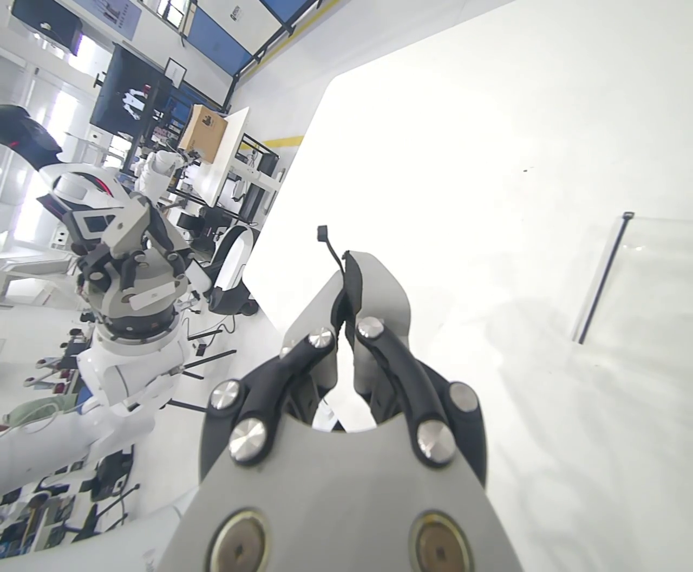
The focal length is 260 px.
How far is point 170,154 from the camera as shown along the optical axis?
120.0 cm

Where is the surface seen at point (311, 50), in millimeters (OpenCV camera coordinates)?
(-402, -2229, 2454)

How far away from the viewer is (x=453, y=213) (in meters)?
0.298

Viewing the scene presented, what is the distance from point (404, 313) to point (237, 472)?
2.66 inches

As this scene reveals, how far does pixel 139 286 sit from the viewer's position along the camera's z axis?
0.747 ft

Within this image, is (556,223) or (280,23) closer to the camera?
(556,223)

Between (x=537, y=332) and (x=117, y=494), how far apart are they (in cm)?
672.3

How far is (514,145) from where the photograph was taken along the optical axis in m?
0.269

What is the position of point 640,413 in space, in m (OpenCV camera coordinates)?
(0.195, 0.096, 0.165)

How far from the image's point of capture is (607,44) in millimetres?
229

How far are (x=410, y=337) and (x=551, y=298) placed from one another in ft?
0.466

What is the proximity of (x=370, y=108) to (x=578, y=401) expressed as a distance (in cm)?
51.8

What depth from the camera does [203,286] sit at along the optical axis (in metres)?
1.773

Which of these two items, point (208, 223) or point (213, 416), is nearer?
point (213, 416)

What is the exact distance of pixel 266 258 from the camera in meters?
0.614

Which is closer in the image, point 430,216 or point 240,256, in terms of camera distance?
point 430,216

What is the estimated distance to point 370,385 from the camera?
0.278ft

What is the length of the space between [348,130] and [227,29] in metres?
4.658

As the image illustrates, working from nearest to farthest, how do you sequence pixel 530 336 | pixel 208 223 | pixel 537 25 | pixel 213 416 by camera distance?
1. pixel 213 416
2. pixel 530 336
3. pixel 537 25
4. pixel 208 223

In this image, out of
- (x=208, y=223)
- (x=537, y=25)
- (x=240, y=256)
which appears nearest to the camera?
(x=537, y=25)

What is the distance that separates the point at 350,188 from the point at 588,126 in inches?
12.37

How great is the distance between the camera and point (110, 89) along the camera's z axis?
3140 mm

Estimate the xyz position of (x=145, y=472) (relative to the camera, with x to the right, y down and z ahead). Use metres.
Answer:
(-3.023, 2.929, 3.494)
